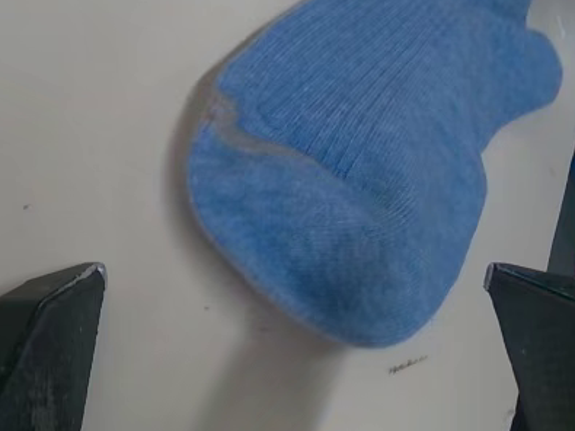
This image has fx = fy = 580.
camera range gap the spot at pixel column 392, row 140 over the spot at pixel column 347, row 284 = 1.1 in
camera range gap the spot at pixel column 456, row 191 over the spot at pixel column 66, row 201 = 2.7 in
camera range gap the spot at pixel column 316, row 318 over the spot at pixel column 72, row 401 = 1.8 in
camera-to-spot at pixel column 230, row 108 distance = 5.0 in
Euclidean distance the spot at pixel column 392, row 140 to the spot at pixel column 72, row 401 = 4.2 in
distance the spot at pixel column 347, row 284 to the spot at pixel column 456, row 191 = 2.4 in
